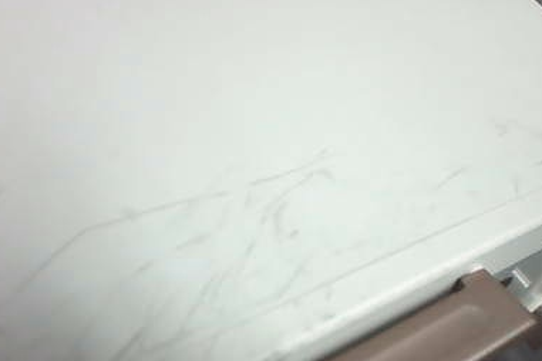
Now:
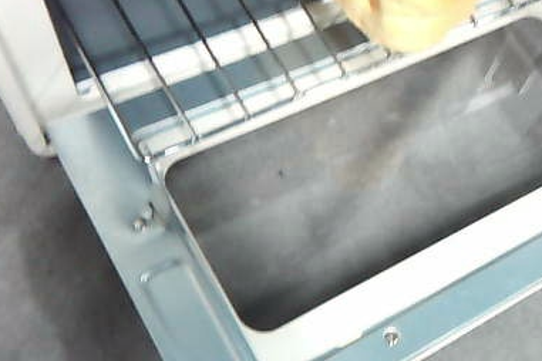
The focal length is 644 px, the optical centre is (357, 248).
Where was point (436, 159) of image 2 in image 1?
out of view
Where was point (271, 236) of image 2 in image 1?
out of view
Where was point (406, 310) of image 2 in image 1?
out of view
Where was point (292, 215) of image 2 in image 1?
out of view
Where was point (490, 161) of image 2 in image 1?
out of view
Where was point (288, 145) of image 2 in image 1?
out of view
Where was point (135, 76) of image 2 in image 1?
out of view
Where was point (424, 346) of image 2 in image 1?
out of view
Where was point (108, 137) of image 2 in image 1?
out of view
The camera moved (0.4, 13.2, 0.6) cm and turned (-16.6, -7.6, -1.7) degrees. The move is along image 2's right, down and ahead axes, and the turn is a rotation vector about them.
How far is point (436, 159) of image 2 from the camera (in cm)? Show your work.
Same point in image 1: out of view, so can't triangulate
Depth by eye ≈ 35.6 cm
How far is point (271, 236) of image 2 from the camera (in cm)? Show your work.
Same point in image 1: out of view, so can't triangulate
Depth by eye ≈ 32.1 cm
